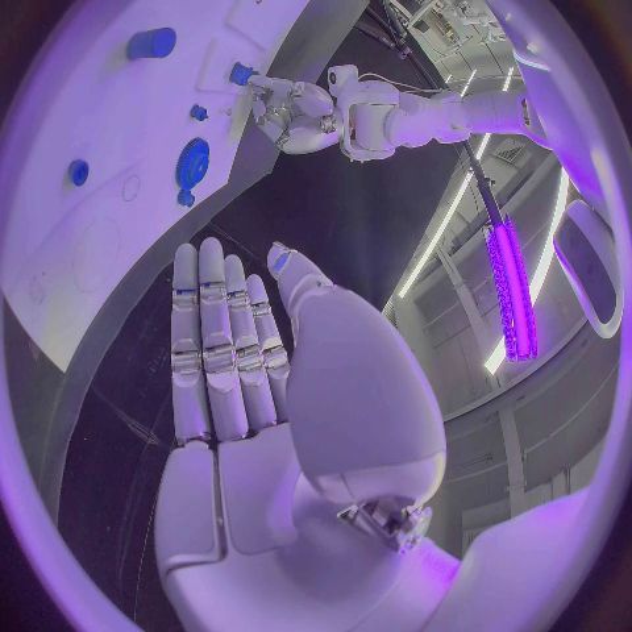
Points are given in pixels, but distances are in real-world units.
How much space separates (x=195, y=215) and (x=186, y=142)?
0.479 feet

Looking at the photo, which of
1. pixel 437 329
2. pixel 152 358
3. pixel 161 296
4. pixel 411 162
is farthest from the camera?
pixel 437 329

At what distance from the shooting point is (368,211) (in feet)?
3.493

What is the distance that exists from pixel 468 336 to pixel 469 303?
0.486m

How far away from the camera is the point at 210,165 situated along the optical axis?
228mm

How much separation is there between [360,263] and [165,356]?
123.2 centimetres

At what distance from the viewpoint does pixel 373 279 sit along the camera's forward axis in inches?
50.89

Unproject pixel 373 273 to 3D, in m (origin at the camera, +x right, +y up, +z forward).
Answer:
(0.475, 0.254, 1.267)

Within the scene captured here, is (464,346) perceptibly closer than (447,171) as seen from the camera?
No

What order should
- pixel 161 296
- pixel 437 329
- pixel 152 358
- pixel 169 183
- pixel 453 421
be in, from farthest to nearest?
pixel 437 329 > pixel 453 421 > pixel 161 296 > pixel 152 358 > pixel 169 183

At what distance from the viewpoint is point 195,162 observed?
0.547ft

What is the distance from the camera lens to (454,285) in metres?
1.976

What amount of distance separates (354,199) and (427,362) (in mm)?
2063

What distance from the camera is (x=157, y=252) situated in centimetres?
20.4

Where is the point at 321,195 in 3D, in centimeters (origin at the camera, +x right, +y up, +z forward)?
(7.4, 59.4, 100.1)

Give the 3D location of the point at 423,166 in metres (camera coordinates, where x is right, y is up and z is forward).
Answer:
(0.799, 0.841, 0.931)

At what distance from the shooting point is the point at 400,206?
1.056m

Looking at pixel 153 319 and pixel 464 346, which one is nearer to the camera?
pixel 153 319

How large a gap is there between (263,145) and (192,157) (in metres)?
0.344

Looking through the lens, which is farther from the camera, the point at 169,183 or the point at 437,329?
the point at 437,329

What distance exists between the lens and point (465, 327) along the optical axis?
6.605ft

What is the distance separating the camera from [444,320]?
227.2 cm

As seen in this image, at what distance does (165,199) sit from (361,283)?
1.275m
